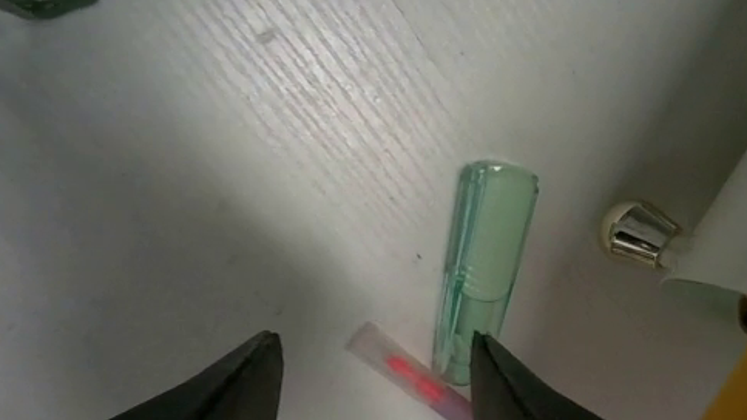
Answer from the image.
Operator: How far should the hand move laterally to line up with the silver knob near <638, 232>? Tell me briefly.
Robot: Should be 9.7 centimeters to the right.
Operator: how far ahead of the gripper tips is the silver knob near <638, 232> along its axis
Tell me briefly.
Robot: About 7.9 centimeters, forward only.
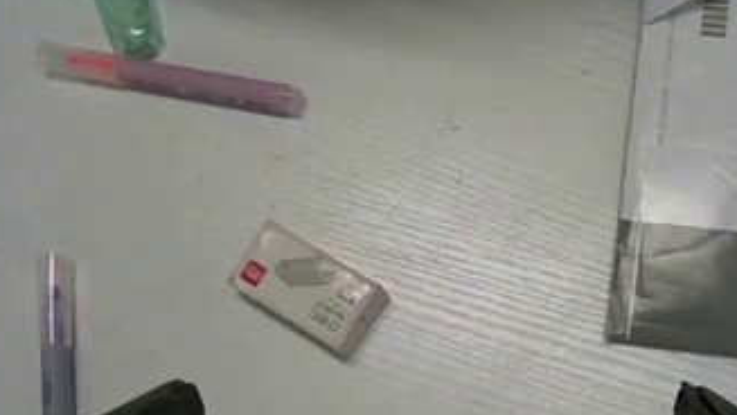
Operator: How far should the hand move laterally to line up with the small white box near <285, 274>? Tell me briefly.
Robot: Should be 6.8 centimeters to the left.
Operator: how far ahead of the gripper tips is the purple pen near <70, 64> along its axis
Tell me briefly.
Robot: About 24.2 centimeters, forward only.
